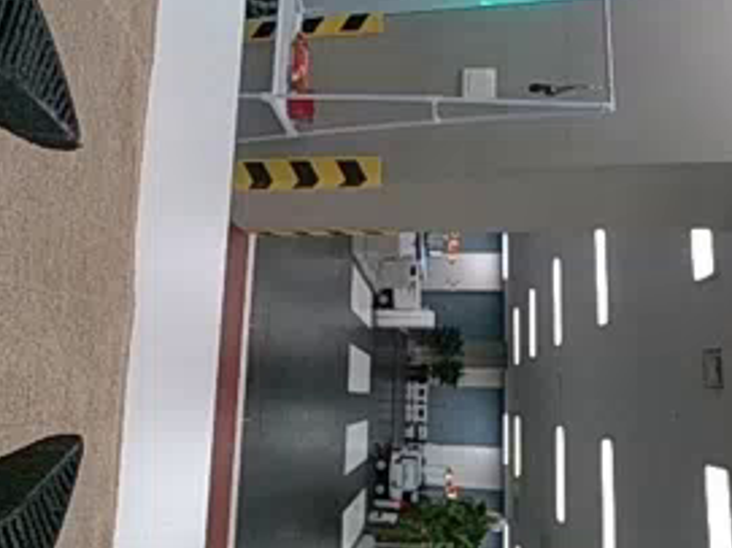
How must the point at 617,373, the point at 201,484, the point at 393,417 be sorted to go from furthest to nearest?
the point at 393,417 → the point at 617,373 → the point at 201,484

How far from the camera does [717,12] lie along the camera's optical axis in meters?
2.206

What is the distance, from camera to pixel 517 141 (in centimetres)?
220.1

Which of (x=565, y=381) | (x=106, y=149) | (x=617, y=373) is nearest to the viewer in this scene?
(x=106, y=149)

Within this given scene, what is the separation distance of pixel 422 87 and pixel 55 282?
214.0 centimetres

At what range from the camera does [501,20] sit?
2321 millimetres

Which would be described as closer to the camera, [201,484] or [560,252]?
[201,484]

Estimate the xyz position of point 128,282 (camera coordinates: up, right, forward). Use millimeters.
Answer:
(-6, -174, 413)

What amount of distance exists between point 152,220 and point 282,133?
1890 mm

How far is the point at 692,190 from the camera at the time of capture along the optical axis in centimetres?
233.8

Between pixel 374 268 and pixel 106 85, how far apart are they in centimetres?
800.3

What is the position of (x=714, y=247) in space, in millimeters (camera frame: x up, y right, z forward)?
(163, 2138, 3824)

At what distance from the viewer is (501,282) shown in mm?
13374

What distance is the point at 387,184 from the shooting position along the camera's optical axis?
7.633 feet

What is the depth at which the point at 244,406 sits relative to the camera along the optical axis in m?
3.241

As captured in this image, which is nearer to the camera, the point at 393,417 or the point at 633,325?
the point at 633,325

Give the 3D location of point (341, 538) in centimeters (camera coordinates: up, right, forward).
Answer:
(-285.0, -27.2, 621.9)

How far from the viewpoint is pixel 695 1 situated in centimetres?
222.5

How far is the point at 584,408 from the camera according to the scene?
708.1 cm

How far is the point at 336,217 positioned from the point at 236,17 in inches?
82.40

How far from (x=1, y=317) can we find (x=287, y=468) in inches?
161.90

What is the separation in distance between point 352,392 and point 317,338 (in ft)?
6.690

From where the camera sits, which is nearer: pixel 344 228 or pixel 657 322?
pixel 344 228
